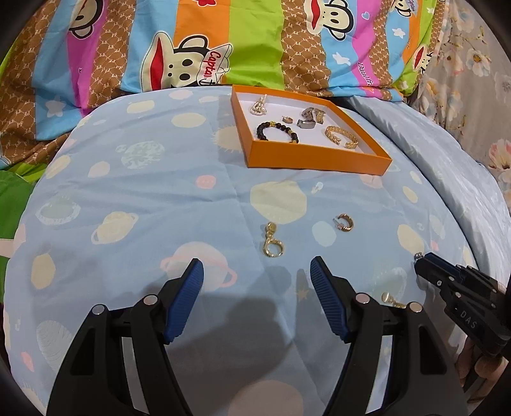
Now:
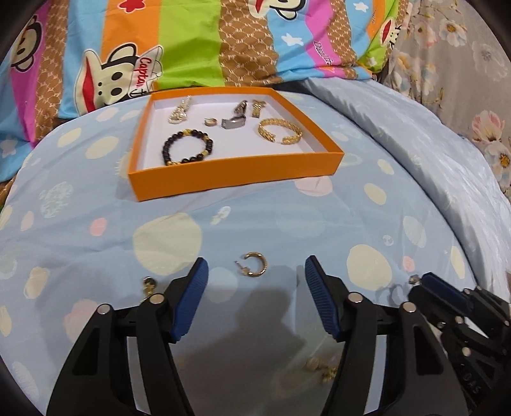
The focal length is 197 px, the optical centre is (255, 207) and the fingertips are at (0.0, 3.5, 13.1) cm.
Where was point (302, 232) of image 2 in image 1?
[369, 208]
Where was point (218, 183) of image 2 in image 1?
[311, 165]
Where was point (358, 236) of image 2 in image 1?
[402, 220]
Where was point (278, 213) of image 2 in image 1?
[352, 193]
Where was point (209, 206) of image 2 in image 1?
[306, 180]
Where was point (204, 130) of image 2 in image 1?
[286, 125]
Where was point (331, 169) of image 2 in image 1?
[382, 170]
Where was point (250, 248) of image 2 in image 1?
[341, 212]
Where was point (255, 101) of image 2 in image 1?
[317, 110]
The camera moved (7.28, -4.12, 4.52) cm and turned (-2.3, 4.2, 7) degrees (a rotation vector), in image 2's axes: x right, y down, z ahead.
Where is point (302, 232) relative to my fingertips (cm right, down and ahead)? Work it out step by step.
Match in image 1: (369, 208)
Lens distortion: too large to triangulate
Depth ≈ 15.6 cm
Right of the camera = (x - centre x) × depth / focal length = (302 - 255) × 15.6 / 197 = 3.7 cm
Down from the camera = (y - centre y) × depth / focal length = (232 - 207) × 15.6 / 197 = 2.0 cm
Offset = (right, down, depth) - fingertips = (3.7, 2.0, 15.6) - (0.0, 3.5, 13.1) = (3.7, -1.5, 2.5) cm
If I closed now, would that point be between the fingertips? no
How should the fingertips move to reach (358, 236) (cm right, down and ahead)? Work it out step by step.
Match in image 1: (402, 220)
Lens distortion: too large to triangulate
Depth ≈ 16.1 cm
Right of the camera ≈ 9.4 cm
Down from the camera ≈ 2.7 cm
Offset = (right, down, depth) - fingertips = (9.4, 2.7, 16.1) - (0.0, 3.5, 13.1) = (9.4, -0.8, 3.0) cm
If I closed now, would that point be between the fingertips? no
